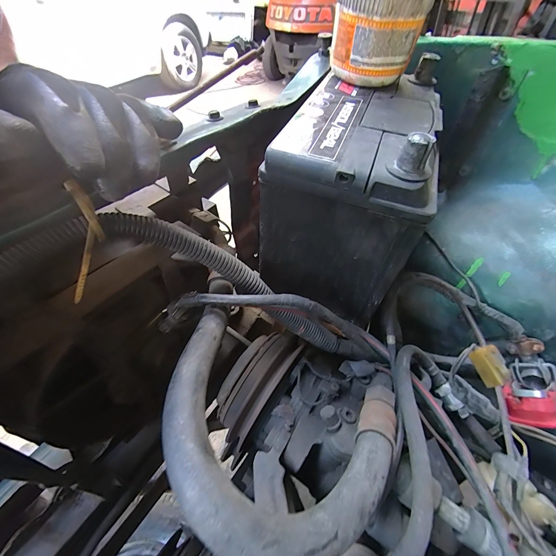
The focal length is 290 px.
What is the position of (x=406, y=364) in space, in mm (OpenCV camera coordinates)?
(115, 77, 256)

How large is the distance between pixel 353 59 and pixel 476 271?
0.853 feet

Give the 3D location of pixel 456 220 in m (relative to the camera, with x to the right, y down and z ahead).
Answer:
(0.231, -0.075, 0.370)

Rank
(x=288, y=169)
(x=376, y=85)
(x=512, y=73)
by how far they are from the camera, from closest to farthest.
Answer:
(x=288, y=169), (x=376, y=85), (x=512, y=73)

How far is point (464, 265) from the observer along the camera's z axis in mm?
337

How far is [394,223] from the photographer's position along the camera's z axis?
0.649ft

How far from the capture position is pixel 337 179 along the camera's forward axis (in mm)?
189

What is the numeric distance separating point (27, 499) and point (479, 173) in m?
1.086

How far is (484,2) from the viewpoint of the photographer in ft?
6.081

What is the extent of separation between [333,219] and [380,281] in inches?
2.88

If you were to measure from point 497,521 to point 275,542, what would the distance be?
176 millimetres

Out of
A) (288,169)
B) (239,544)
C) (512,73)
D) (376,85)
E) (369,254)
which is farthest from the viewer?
(512,73)

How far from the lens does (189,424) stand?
146 mm

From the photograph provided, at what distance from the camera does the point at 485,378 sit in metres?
0.197

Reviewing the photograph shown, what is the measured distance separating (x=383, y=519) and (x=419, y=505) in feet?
0.157

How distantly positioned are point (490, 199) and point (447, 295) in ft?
0.442

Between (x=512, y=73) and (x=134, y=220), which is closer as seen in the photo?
(x=134, y=220)

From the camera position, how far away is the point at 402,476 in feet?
0.693

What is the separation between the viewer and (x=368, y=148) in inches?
8.05

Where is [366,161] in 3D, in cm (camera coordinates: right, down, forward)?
(6.0, -7.9, 19.4)

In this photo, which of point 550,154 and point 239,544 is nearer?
point 239,544

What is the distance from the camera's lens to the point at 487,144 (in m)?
0.345

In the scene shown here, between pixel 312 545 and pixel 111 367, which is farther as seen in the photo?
pixel 111 367
